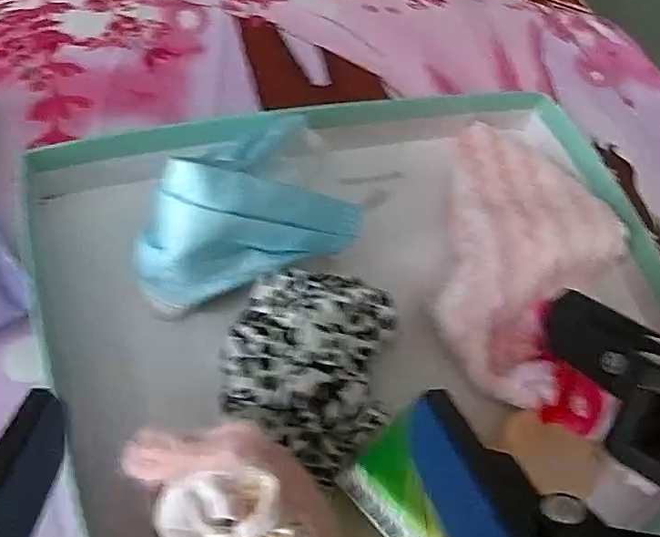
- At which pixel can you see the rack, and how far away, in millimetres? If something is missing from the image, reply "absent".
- absent
- Give me the depth of the fluffy pink cloth at (x=527, y=245). Answer in millimetres. If something is missing from the image, reply "absent".
- about 227mm
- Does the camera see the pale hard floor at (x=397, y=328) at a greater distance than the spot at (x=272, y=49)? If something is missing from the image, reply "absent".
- absent
- At which pixel can you see the leopard scrunchie, and how far away, in millimetres? If something is missing from the image, reply "absent".
- (x=310, y=344), 168mm
- Can you tell how far the blue face mask at (x=227, y=225) is from the camera? Answer in millimetres. If something is missing from the image, reply "absent".
- about 165mm
